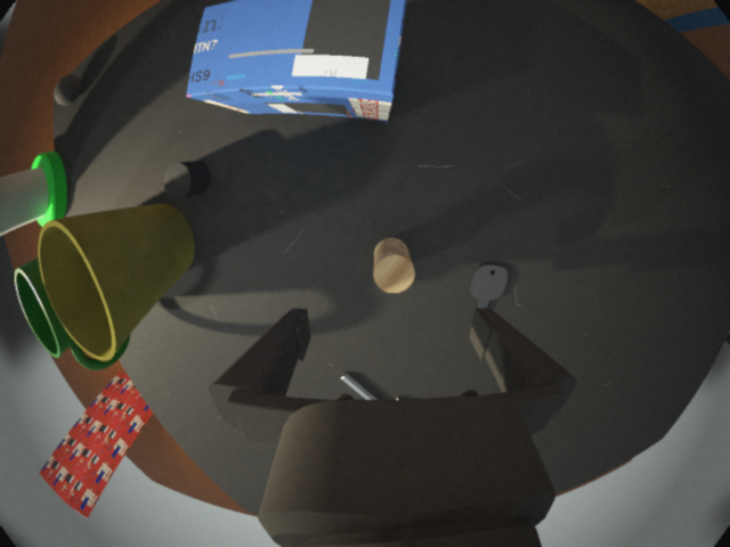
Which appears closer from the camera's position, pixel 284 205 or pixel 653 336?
pixel 284 205

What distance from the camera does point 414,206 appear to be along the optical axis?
16.6 cm

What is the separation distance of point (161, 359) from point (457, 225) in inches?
12.54

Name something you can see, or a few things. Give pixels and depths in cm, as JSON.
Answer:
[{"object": "hex key", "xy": [358, 386], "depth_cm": 22.1}, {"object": "cup", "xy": [119, 268], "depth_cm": 10.0}, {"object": "cylinder", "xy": [392, 266], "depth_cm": 14.6}, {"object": "box", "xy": [299, 56], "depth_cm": 7.8}]

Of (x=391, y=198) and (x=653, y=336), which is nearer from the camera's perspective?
(x=391, y=198)

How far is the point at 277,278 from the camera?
190 mm

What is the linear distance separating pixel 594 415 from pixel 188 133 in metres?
0.548

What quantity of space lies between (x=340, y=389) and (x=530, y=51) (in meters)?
0.305

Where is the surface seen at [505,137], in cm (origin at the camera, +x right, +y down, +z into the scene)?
(8.9, -8.6, 14.5)

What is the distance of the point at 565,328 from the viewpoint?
0.198 meters

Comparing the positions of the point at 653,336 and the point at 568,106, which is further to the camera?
the point at 653,336

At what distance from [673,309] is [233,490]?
2.540 ft

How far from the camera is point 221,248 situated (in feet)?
0.599

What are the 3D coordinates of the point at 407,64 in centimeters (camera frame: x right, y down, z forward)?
(2.6, -12.6, 13.1)

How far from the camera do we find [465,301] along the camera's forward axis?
19.1 centimetres

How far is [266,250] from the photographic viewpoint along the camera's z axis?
0.596 feet

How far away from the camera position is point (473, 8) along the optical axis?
0.109 metres

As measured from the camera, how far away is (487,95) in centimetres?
13.5
